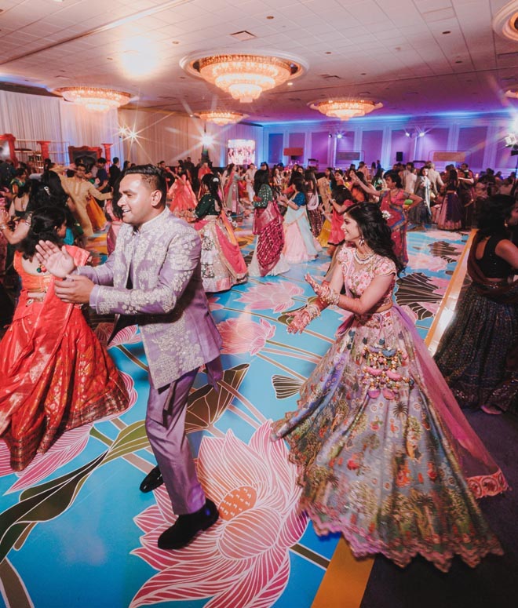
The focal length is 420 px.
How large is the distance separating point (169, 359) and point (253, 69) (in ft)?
21.7

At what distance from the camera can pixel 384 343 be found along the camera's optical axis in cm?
192

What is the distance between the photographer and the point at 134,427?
244cm

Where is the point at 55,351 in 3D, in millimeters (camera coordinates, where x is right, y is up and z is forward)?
(-1148, -265, 2342)

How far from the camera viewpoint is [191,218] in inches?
209

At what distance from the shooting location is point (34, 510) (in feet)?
6.08

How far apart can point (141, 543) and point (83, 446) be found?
0.77 meters

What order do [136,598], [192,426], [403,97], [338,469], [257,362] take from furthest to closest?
[403,97]
[257,362]
[192,426]
[338,469]
[136,598]

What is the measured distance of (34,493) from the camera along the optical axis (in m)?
1.95

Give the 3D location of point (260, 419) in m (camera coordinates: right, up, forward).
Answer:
(0.01, -0.70, 2.52)

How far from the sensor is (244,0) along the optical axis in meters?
4.75

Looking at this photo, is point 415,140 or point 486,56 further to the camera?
point 415,140

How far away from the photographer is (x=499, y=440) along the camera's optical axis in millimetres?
2383

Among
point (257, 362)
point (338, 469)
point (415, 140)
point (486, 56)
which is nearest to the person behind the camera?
point (338, 469)

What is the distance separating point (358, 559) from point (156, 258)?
140 centimetres

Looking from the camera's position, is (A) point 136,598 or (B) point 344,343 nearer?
(A) point 136,598

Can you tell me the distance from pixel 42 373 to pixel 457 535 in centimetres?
214

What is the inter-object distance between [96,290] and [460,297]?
4.66 m

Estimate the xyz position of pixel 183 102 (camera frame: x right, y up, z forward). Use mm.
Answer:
(-2497, 6649, 13695)

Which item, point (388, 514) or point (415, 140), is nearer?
point (388, 514)

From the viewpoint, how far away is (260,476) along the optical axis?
2.07 meters

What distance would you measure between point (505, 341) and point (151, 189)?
7.78 ft

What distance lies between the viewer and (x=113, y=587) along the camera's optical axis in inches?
60.0
